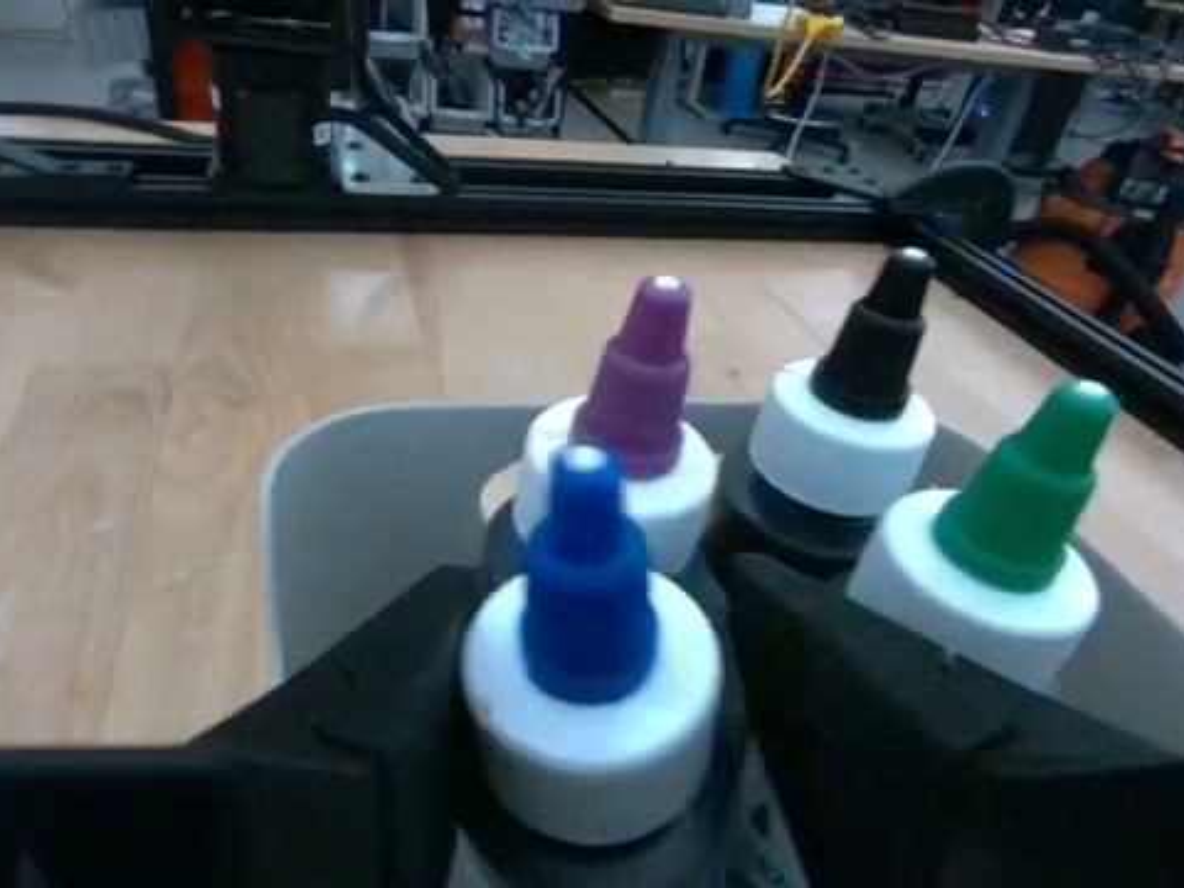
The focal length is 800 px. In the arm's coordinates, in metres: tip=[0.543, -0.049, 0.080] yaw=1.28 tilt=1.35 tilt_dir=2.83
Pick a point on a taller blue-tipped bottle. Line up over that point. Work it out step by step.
Taller blue-tipped bottle: pixel (590, 645)
Spot straight below the gripper: (609, 585)
Offset right in the image ≈ -0.007 m
Offset up in the image ≈ -0.027 m
Image right, in the arm's axes = (cos(yaw), sin(yaw)) = (cos(1.28), sin(1.28)) = (0.287, 0.958)
Image up, in the arm's axes = (-sin(yaw), cos(yaw)) = (-0.958, 0.287)
Move = offset right × image right + offset up × image up = -0.007 × (0.287, 0.958) + (-0.027) × (-0.958, 0.287) = (0.024, -0.014) m
Goal = tip + move = (0.543, -0.049) + (0.024, -0.014) = (0.567, -0.063) m
Length of the move = √(0.024² + (-0.014)²) = 0.028 m
Lined up before moving (within 0.02 m)? 0.028 ≥ 0.02, so no
